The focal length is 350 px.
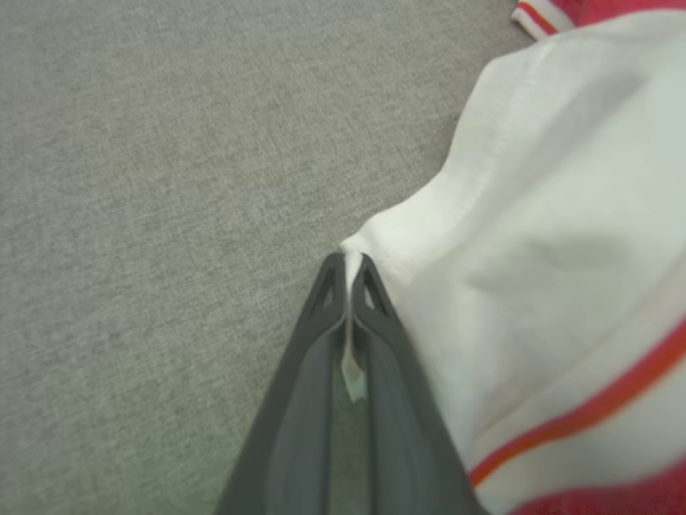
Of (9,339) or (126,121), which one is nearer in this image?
(9,339)

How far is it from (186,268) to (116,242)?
0.02m

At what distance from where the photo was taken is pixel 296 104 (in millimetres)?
128

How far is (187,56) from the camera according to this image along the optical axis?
135mm

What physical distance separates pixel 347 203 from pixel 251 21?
10.0cm

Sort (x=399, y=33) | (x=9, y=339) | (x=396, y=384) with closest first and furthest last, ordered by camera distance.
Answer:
(x=396, y=384), (x=9, y=339), (x=399, y=33)

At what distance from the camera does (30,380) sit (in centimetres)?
8.9

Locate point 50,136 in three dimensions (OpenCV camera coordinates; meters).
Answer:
(-0.104, -0.043, 0.117)

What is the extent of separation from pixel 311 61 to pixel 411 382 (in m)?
0.13

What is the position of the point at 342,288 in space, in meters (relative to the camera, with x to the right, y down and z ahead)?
(0.000, 0.008, 0.086)

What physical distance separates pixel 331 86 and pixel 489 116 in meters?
0.06

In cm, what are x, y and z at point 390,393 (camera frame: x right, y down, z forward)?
(0.9, 2.5, 6.6)

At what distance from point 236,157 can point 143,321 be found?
0.196 ft

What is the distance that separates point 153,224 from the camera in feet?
0.35

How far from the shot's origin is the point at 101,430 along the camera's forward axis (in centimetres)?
8.7

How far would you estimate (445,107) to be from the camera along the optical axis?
5.17 inches

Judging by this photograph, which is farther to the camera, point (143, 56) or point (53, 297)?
point (143, 56)

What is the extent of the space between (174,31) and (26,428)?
152mm

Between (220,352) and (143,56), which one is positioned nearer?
(220,352)

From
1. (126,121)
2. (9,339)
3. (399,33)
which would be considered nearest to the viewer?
(9,339)

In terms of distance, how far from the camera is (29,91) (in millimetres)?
125

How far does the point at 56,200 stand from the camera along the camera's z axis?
108 millimetres

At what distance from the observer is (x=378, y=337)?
74 millimetres
